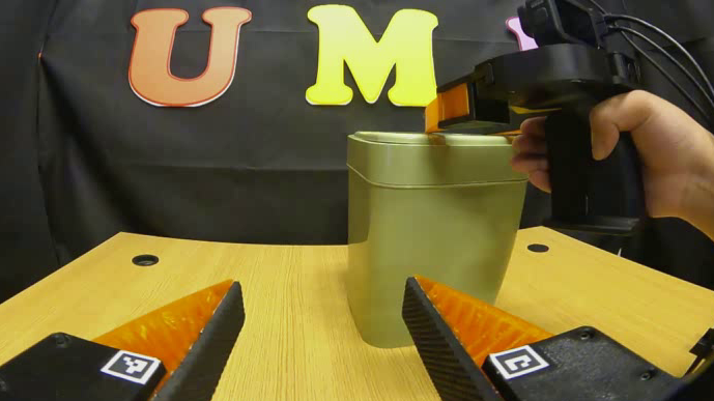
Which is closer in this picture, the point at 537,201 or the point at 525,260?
the point at 525,260

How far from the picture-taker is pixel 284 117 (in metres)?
0.701

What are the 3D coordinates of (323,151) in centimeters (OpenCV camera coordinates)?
(-7.5, -12.4, 73.6)

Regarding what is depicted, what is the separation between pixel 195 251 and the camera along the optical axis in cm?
59.0

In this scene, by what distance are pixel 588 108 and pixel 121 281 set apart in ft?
2.016

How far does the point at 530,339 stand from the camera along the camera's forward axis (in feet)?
0.318

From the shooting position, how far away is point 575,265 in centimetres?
55.3

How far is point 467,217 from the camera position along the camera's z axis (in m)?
0.307

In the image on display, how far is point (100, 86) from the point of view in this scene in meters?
0.557

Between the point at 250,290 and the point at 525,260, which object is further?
the point at 525,260

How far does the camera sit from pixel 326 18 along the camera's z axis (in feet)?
2.248

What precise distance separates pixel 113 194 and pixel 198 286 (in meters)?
0.397

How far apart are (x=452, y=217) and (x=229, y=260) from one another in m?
0.430

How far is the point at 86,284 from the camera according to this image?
14.86 inches

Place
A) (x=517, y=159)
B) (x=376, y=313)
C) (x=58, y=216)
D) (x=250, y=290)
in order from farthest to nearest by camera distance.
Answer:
(x=58, y=216) > (x=250, y=290) > (x=376, y=313) > (x=517, y=159)

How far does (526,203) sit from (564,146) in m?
0.709

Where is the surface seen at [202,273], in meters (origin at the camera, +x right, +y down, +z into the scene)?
(-0.254, 0.148, 0.506)
